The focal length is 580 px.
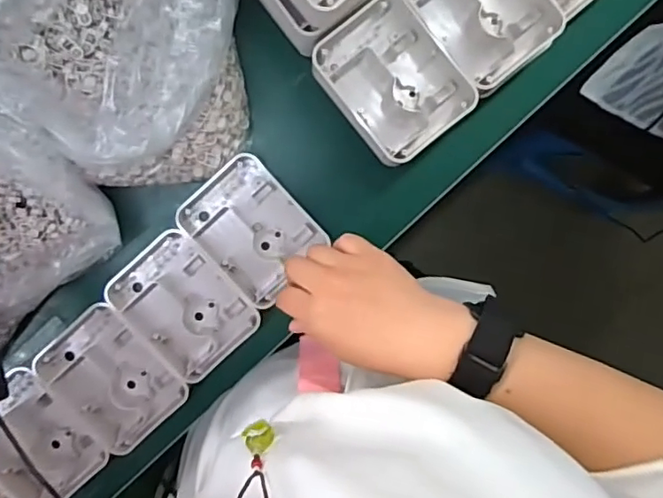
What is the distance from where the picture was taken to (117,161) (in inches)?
19.38

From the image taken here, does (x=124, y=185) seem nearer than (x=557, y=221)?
Yes

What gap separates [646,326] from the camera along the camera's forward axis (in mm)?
1244

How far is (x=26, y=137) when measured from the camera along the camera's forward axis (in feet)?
1.574

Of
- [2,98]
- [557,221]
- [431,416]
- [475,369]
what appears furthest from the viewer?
[557,221]

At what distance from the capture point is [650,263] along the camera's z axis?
122.1 cm

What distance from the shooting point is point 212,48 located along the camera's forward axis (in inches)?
19.44

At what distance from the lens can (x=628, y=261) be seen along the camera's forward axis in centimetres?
124.1

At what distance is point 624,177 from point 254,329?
940mm

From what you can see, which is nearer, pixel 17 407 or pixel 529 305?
pixel 17 407

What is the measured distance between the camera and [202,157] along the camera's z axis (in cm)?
54.2

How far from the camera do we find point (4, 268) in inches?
19.29

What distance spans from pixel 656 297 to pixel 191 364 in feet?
3.406

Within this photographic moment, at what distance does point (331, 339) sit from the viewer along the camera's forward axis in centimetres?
37.7

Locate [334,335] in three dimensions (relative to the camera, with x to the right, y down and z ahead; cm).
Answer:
(0.1, 5.5, 37.6)

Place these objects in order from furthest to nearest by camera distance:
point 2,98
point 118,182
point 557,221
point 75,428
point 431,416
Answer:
1. point 557,221
2. point 75,428
3. point 118,182
4. point 2,98
5. point 431,416

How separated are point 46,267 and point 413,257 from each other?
3.218 ft

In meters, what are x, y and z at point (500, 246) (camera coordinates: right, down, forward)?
(0.387, -0.007, 1.356)

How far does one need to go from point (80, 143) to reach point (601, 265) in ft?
3.703

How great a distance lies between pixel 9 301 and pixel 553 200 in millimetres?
1116

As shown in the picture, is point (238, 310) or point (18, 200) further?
point (238, 310)

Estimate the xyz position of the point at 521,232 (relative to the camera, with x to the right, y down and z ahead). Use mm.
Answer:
(430, -39, 1337)

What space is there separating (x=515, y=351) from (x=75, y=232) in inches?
15.01
